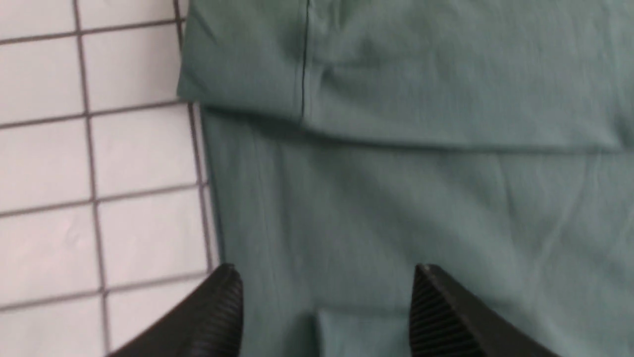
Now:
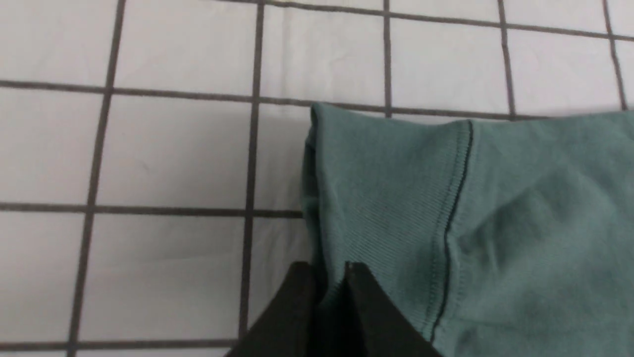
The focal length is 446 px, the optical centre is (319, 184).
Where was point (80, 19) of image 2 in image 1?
out of view
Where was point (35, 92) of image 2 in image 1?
out of view
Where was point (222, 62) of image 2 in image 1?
out of view
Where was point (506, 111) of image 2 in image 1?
out of view
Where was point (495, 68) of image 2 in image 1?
out of view
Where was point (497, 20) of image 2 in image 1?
out of view
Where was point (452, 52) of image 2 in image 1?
out of view
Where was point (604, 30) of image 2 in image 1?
out of view
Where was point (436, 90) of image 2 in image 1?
out of view
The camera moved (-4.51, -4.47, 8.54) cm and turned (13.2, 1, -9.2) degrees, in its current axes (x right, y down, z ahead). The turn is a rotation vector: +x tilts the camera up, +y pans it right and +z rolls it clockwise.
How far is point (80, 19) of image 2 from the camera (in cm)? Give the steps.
In image 1: out of view, so can't triangulate
Estimated depth ≈ 15.2 cm
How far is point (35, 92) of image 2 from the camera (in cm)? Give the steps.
In image 1: out of view, so can't triangulate
Estimated depth ≈ 14.3 cm
